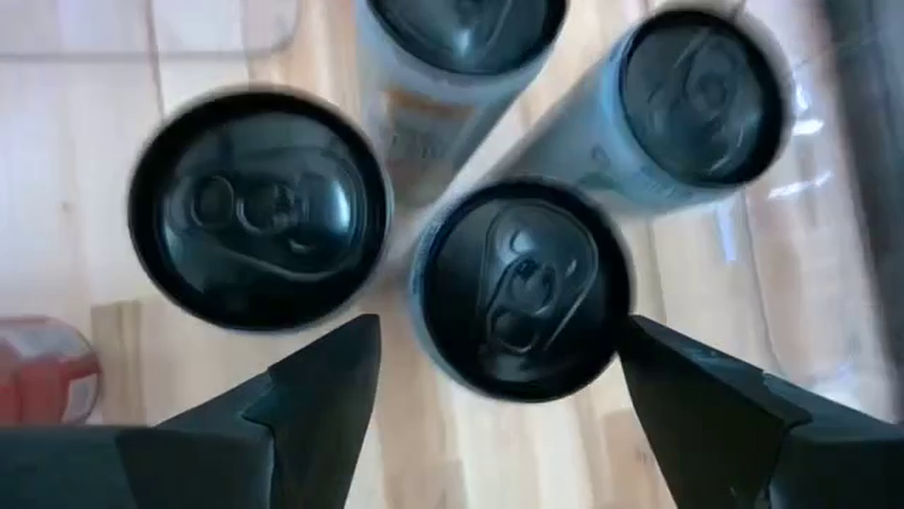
I'm trying to tell which is farther from the camera, the black-topped can @ column 262, row 191 or the silver can @ column 660, row 135.
silver can

Judging by the image, how wide do you think the black-topped can @ column 262, row 191 is, in cm? Just the number.
5.3

